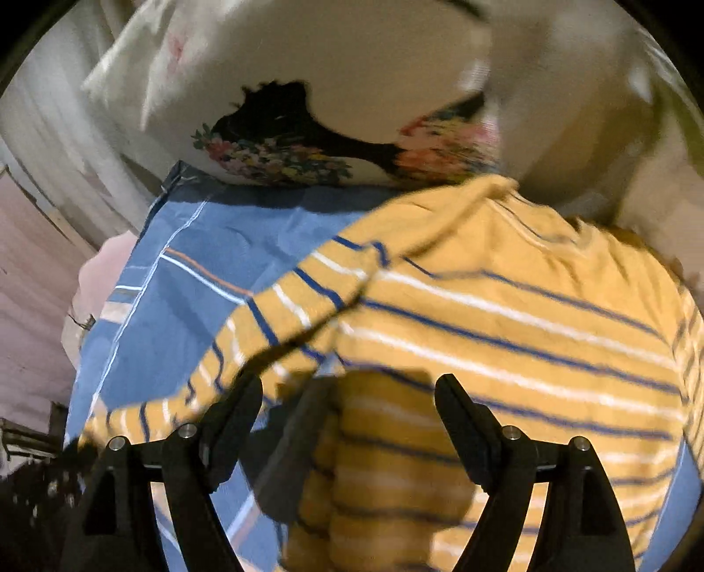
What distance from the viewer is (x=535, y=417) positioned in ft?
0.362

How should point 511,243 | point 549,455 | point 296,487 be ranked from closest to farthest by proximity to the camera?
point 549,455 → point 296,487 → point 511,243

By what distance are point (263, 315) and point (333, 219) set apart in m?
0.107

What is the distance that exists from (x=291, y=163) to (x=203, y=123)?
0.086m

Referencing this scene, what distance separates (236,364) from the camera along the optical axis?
0.494 ft

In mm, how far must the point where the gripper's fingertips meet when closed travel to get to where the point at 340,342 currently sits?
32

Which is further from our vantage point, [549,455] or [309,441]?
[309,441]

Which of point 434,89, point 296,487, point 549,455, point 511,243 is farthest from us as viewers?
point 511,243

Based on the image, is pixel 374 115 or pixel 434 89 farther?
pixel 374 115

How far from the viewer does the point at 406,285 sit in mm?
163

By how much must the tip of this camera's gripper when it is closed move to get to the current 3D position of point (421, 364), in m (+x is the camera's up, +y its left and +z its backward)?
(0.001, -0.040, -0.016)

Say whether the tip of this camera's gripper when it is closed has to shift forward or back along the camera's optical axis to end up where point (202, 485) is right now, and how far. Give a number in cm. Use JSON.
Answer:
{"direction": "back", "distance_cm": 7.8}

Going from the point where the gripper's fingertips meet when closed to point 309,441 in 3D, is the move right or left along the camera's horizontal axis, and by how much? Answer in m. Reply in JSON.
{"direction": "left", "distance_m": 0.025}

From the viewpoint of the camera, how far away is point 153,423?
13.1 cm

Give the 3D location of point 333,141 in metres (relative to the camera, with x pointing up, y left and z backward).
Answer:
(0.117, 0.010, -0.171)

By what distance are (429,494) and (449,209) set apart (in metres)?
0.190

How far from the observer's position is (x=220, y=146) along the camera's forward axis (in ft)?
0.611

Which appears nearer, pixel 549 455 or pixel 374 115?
pixel 549 455

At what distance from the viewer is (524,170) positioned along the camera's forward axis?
212mm

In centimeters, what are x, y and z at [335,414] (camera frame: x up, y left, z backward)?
(-6.6, 0.7, -15.1)

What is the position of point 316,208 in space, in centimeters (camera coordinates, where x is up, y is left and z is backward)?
(8.5, 2.8, -23.4)

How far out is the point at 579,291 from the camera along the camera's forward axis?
0.146 metres

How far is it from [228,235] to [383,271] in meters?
0.167

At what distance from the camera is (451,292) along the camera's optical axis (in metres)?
0.164

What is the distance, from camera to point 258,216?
246 mm

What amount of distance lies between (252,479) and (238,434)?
0.108 metres

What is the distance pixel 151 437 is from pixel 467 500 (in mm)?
199
